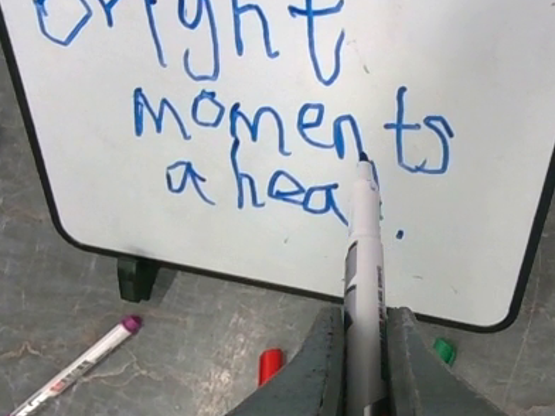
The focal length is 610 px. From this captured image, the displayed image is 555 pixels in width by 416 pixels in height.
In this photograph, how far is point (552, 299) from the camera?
0.362 metres

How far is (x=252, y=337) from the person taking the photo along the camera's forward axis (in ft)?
1.320

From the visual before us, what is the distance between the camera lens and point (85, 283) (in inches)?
17.40

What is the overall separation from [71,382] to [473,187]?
0.290 meters

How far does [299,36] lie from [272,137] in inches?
2.27

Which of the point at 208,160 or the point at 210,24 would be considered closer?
the point at 210,24

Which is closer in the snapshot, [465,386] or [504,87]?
[465,386]

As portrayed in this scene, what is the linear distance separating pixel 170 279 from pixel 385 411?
13.16 inches

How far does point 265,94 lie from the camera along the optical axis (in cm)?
31.7

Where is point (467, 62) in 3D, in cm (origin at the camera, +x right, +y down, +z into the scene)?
(8.6, -6.6, 27.0)

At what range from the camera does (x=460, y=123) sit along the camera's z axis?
0.939 feet

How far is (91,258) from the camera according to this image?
0.447 meters

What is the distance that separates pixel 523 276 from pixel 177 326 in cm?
22.7

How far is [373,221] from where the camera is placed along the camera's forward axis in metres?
0.157

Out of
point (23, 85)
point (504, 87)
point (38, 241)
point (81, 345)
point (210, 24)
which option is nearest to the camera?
point (504, 87)

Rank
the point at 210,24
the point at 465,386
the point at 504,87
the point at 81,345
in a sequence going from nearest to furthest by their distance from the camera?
the point at 465,386 → the point at 504,87 → the point at 210,24 → the point at 81,345

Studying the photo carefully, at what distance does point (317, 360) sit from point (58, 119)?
1.008 ft

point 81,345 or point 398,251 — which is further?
point 81,345

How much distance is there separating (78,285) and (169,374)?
0.301 ft

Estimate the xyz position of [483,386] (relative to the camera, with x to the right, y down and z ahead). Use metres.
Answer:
(0.127, 0.111, 0.357)

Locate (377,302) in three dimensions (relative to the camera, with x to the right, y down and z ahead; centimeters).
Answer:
(2.3, 2.1, 13.5)

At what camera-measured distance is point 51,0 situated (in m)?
0.333

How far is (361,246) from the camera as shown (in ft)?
0.490
